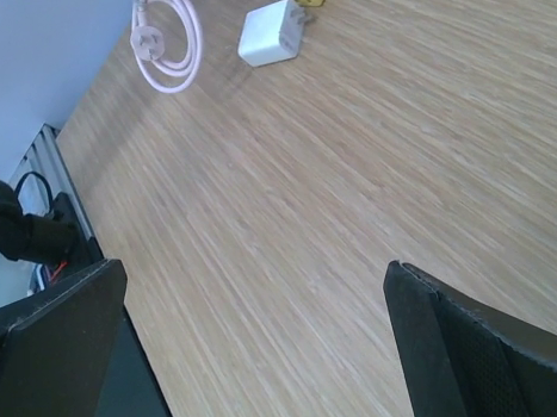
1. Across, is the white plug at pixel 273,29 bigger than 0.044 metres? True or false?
True.
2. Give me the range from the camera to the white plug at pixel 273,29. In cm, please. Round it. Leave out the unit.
45
